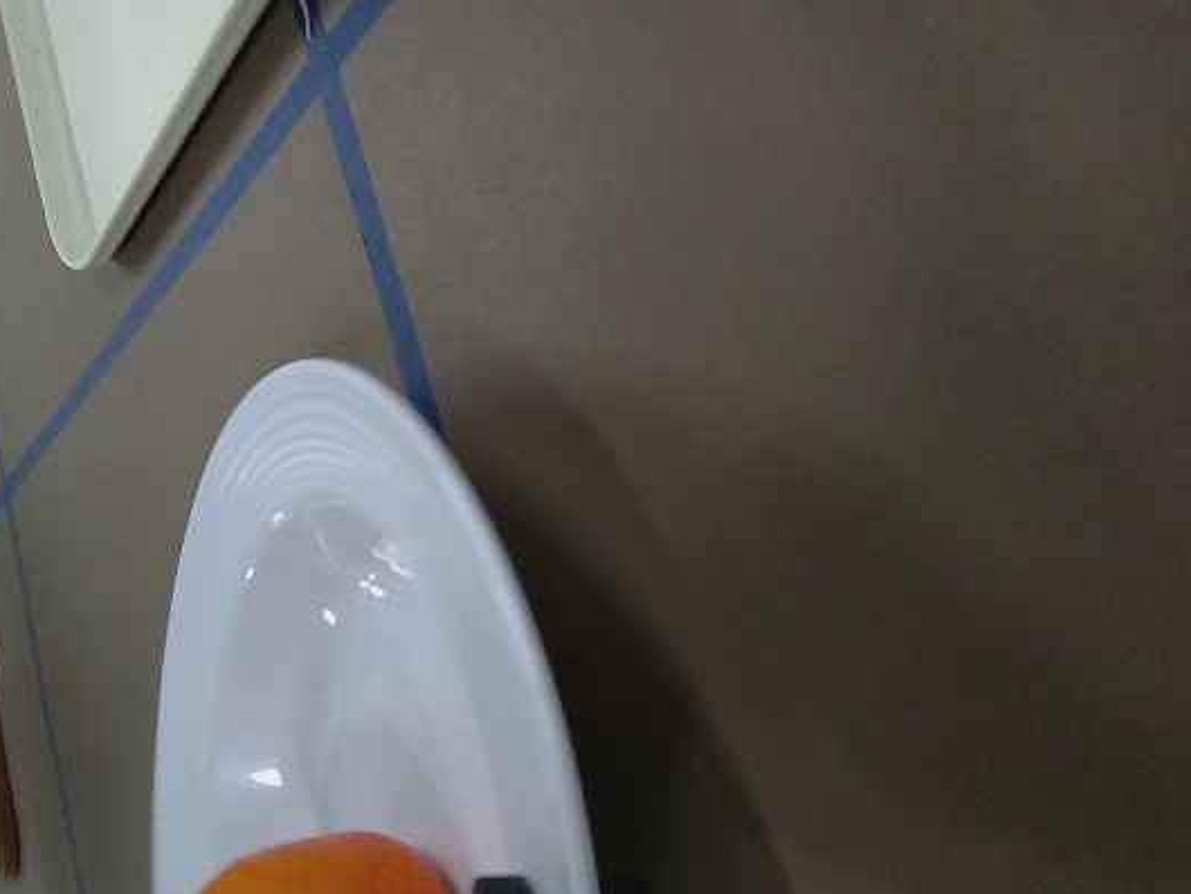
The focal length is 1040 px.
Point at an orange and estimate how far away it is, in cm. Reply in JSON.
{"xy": [360, 872], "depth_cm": 19.3}
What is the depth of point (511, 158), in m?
0.21
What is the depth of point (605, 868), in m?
0.21
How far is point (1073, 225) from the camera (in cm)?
12.8
